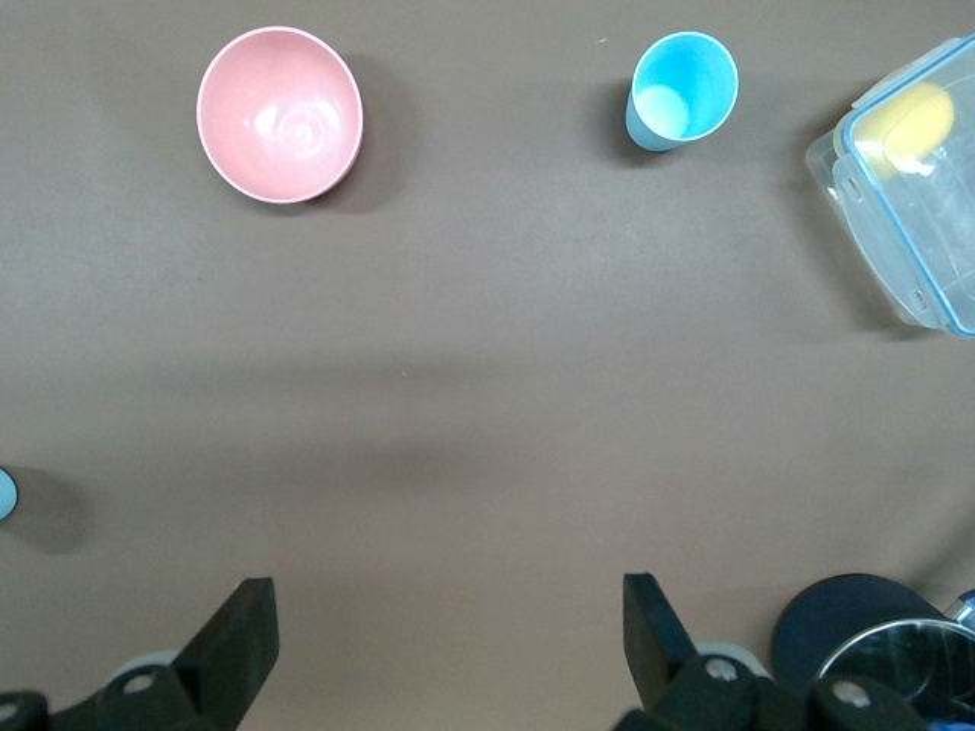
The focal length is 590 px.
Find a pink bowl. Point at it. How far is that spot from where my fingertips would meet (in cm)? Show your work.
Where the fingertips would meet: pixel (452, 582), depth ≈ 16.4 cm
Pink bowl: pixel (279, 102), depth ≈ 49.8 cm
Ahead = object depth - fingertip depth = 49.8 - 16.4 = 33.4 cm
Right of the fingertips ≈ -16.9 cm
Down from the fingertips ≈ -28.5 cm
Distance = √(ahead² + right² + down²) = √(33.4² + (-16.9)² + (-28.5)²) = 47.0 cm
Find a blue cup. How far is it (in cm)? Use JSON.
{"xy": [686, 76], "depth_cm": 47.7}
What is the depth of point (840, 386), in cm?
53.1
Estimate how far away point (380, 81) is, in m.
0.510
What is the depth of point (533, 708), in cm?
58.9
